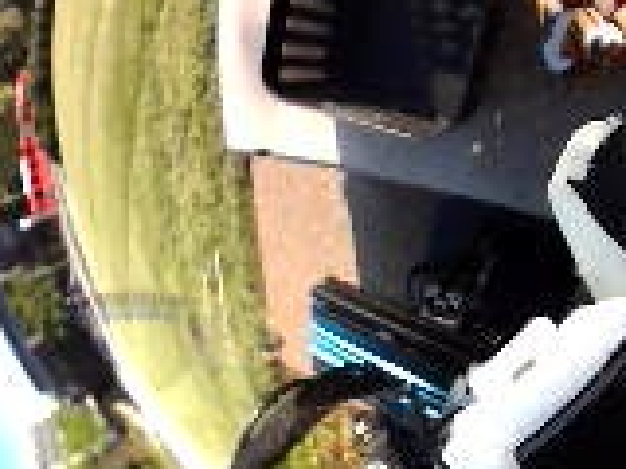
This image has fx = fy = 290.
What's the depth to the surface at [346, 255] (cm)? Approximately 132.8 cm.
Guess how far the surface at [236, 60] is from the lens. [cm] 62.3 cm, roughly.
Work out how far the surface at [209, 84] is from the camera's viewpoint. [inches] Somewhere near 61.9 in.
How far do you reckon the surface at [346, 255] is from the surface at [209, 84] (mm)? Best guess: 1236 mm.
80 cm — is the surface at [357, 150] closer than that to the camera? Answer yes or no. yes
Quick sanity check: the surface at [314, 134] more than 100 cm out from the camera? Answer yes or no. no
